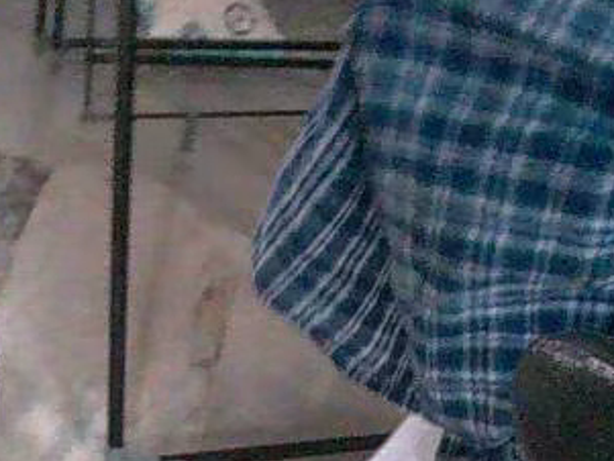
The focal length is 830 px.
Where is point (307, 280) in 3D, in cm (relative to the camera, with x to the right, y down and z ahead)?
(0.0, 2.4, 40.0)

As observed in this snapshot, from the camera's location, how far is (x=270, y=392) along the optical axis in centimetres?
98.6

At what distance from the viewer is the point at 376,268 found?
37.8 cm

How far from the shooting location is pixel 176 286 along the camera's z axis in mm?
1064

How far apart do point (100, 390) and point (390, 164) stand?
68.3cm

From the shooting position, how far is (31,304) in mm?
984

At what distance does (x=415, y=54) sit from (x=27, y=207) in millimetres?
884

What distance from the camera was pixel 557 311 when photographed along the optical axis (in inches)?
11.59

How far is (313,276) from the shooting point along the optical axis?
397mm

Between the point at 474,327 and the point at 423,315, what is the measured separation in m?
0.03

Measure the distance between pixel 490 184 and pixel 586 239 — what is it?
3.7cm

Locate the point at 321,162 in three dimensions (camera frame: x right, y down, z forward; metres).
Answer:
(0.006, -0.030, 0.375)

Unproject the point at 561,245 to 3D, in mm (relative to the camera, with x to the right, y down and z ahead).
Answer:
(84, 6, 288)

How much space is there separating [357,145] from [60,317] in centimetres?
71.7

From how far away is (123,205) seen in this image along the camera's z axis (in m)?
0.72

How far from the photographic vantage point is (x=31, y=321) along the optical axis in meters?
0.97

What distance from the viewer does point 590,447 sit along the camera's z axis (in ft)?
0.29

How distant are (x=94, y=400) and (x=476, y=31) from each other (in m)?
0.73
